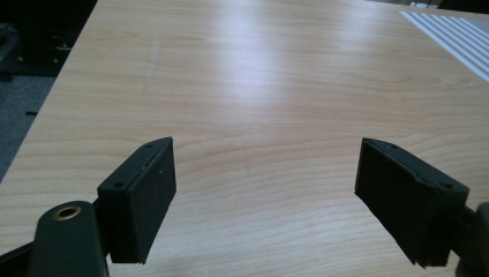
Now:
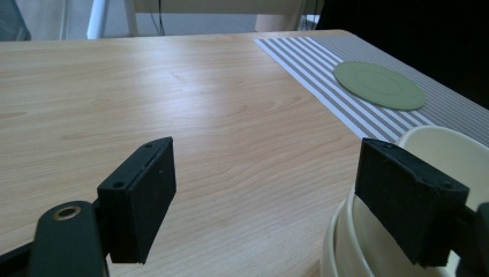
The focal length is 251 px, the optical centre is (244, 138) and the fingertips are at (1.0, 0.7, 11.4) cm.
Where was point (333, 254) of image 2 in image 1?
out of view
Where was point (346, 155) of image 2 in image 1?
out of view
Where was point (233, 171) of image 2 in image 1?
[414, 138]
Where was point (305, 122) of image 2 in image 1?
[481, 107]
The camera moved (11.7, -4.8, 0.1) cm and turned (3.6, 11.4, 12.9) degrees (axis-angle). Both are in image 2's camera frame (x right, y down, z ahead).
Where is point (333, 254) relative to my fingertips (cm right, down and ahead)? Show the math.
In image 1: out of view, so can't triangulate
Depth ≈ 13.4 cm
Right of the camera = (x − centre x) × depth ÷ focal length = (333 − 244) × 13.4 ÷ 251 = 4.8 cm
Down from the camera = (y − centre y) × depth ÷ focal length = (254 − 138) × 13.4 ÷ 251 = 6.2 cm
Offset = (right, down, depth) − fingertips = (4.8, 6.2, 13.4) − (1.0, 0.7, 11.4) = (3.8, 5.5, 2.0) cm
Between the fingers? no
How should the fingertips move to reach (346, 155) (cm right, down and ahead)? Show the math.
In image 1: out of view, so can't triangulate
Depth ≈ 29.9 cm
Right of the camera = (x − centre x) × depth ÷ focal length = (346 − 244) × 29.9 ÷ 251 = 12.2 cm
Down from the camera = (y − centre y) × depth ÷ focal length = (155 − 138) × 29.9 ÷ 251 = 2.0 cm
Offset = (right, down, depth) − fingertips = (12.2, 2.0, 29.9) − (1.0, 0.7, 11.4) = (11.2, 1.3, 18.5) cm
Between the fingers? no
